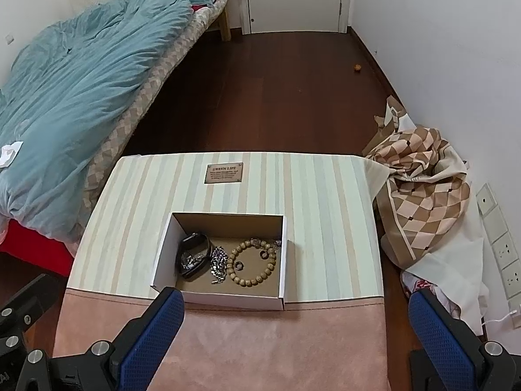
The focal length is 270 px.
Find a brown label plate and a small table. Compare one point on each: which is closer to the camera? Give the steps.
Brown label plate: at (223, 173), depth ≈ 51.7 cm
Small table: at (333, 230), depth ≈ 45.0 cm
Comparison: 45.0 < 51.7
Closer: small table
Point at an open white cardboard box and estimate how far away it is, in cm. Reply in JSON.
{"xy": [164, 252], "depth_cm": 35.9}
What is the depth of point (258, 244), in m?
0.42
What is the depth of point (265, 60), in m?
1.69
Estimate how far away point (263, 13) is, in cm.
186.7
